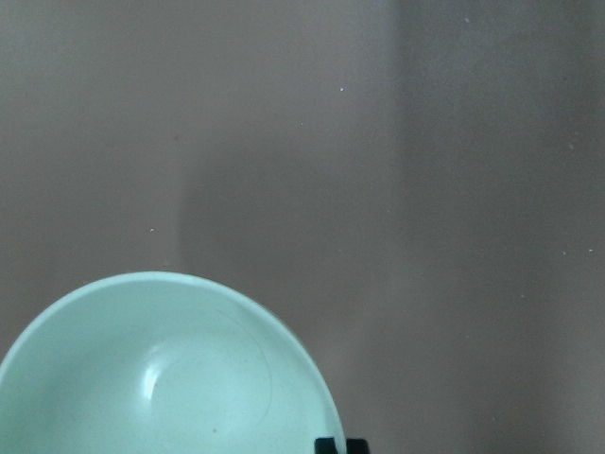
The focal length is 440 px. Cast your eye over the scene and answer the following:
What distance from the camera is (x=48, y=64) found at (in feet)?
1.196

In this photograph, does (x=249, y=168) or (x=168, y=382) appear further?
(x=249, y=168)

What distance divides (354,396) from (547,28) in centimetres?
24.6

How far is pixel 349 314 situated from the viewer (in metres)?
0.281

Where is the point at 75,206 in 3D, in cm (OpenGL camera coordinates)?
(-18.5, 1.5, -35.4)

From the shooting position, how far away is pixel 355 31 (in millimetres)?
281

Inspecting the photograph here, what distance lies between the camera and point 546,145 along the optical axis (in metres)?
0.245

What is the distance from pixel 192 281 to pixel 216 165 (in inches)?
5.43

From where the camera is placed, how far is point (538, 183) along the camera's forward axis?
24.6cm

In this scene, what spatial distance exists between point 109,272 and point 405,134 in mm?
245

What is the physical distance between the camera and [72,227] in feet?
1.166

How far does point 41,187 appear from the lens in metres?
0.367

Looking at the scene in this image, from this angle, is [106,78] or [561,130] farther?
[106,78]

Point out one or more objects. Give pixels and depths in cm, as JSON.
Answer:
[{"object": "bowl", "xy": [162, 377], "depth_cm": 20.4}]

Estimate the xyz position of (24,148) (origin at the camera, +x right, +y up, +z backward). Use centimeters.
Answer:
(-23.9, 6.6, -37.3)

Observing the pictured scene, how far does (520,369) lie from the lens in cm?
24.9

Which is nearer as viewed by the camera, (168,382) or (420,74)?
(168,382)

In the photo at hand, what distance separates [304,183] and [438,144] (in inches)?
3.44
